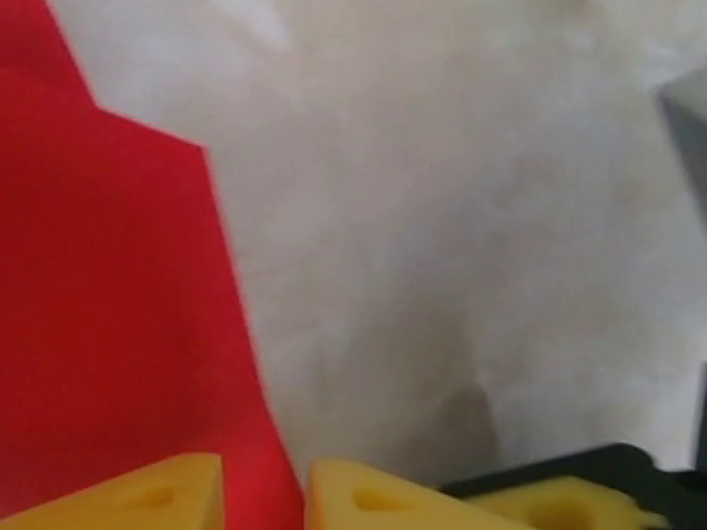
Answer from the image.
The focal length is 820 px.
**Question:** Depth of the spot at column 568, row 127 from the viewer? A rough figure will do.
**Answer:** About 18 centimeters.

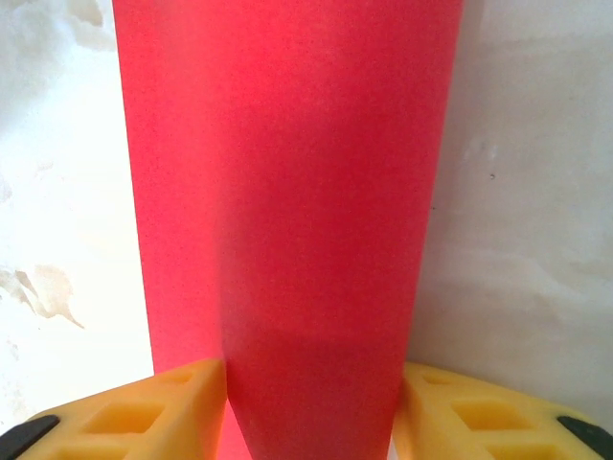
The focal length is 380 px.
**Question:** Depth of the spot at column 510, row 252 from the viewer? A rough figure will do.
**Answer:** About 7 centimeters.

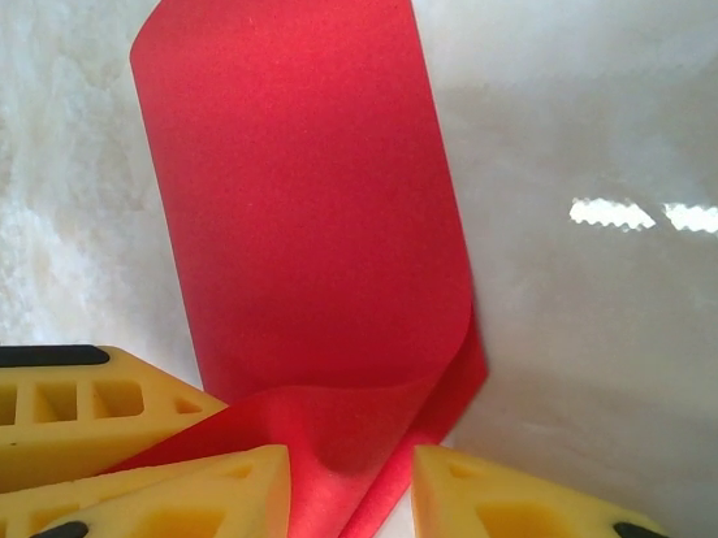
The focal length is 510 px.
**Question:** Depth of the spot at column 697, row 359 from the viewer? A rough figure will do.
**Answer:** About 7 centimeters.

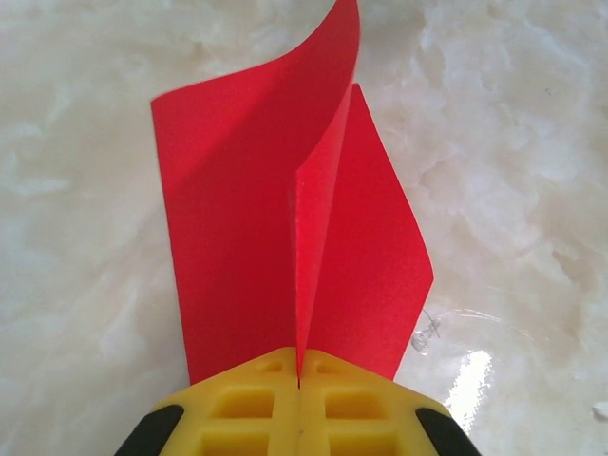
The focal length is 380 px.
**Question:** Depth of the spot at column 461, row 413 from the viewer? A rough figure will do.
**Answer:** About 13 centimeters.

